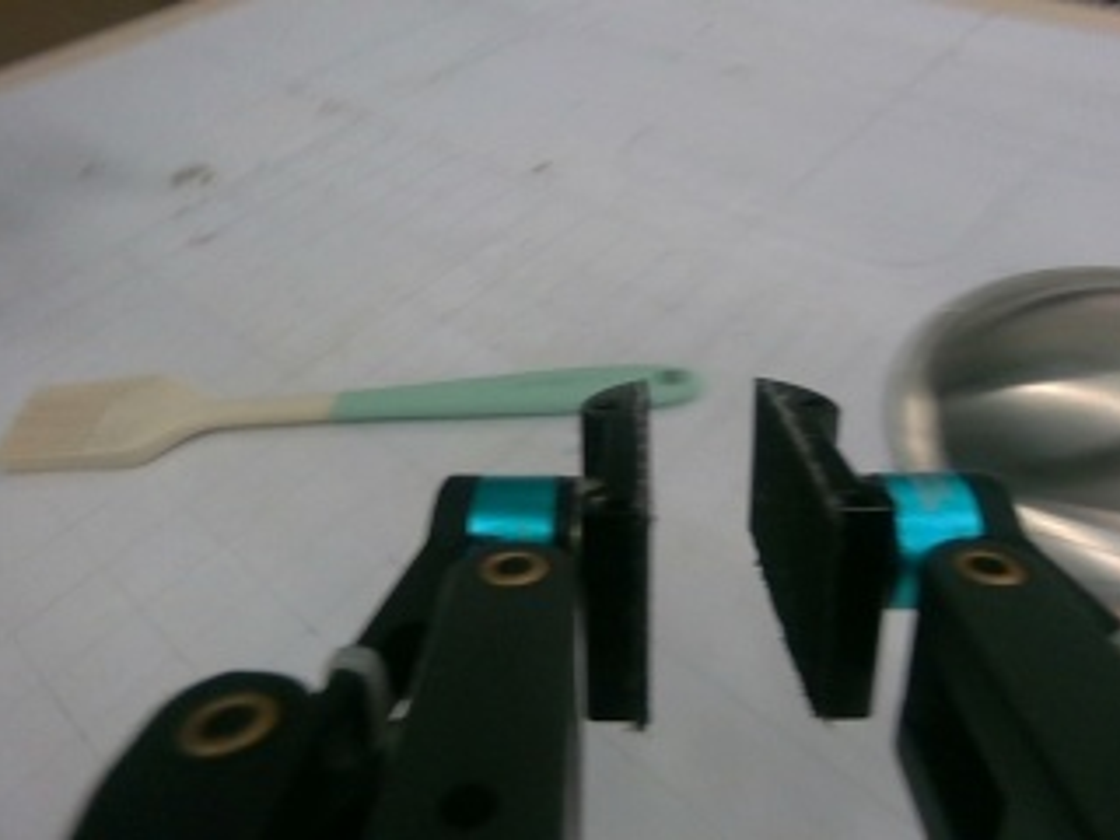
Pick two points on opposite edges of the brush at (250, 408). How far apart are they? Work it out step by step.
Real size ≈ 19.7 cm
Edge pixels: (5, 436), (652, 364)
Size in pixels = √((652 − 5)² + (436 − 364)²) = 651 px
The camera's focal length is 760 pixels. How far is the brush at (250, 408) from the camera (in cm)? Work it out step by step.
Depth = focal length × real size / size in pixels = 760 × 19.7 / 651 = 23.0 cm
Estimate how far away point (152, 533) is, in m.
0.202
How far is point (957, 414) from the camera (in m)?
0.205
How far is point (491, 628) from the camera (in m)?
0.064
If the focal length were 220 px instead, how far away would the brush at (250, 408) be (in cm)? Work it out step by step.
Depth = focal length × real size / size in pixels = 220 × 19.7 / 651 = 6.7 cm
